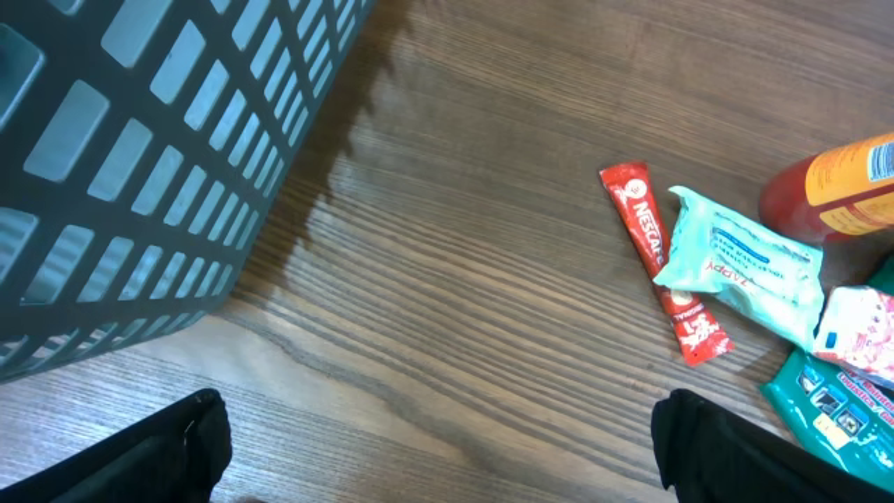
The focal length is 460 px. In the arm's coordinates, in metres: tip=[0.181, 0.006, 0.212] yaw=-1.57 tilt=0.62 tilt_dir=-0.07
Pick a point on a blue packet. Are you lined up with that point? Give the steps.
Blue packet: pixel (734, 266)
Going straight down, the gripper lands at: (430, 352)
Error right in the image ~ 0.204 m
Error up in the image ~ 0.060 m
Image right, in the arm's axes = (cos(yaw), sin(yaw)) = (cos(-1.57), sin(-1.57)) = (0.001, -1.000)
Image up, in the arm's axes = (-sin(yaw), cos(yaw)) = (1.000, 0.001)
Move = error right * image right + error up * image up = 0.204 * (0.001, -1.000) + 0.060 * (1.000, 0.001) = (0.060, -0.204) m
Target = tip + move = (0.181, 0.006) + (0.060, -0.204) = (0.241, -0.198) m
Distance to move = sqrt(0.060**2 + (-0.204)**2) = 0.213 m
Lined up (within 0.02 m)? 0.213 >= 0.02, so no
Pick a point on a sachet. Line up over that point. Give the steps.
Sachet: pixel (657, 252)
Going straight down, the gripper lands at: (430, 352)
Error right in the image ~ 0.162 m
Error up in the image ~ 0.073 m
Image right, in the arm's axes = (cos(yaw), sin(yaw)) = (cos(-1.57), sin(-1.57)) = (0.001, -1.000)
Image up, in the arm's axes = (-sin(yaw), cos(yaw)) = (1.000, 0.001)
Move = error right * image right + error up * image up = 0.162 * (0.001, -1.000) + 0.073 * (1.000, 0.001) = (0.073, -0.162) m
Target = tip + move = (0.181, 0.006) + (0.073, -0.162) = (0.254, -0.156) m
Distance to move = sqrt(0.073**2 + (-0.162)**2) = 0.178 m
Lined up already (within 0.02 m)? 0.178 >= 0.02, so no
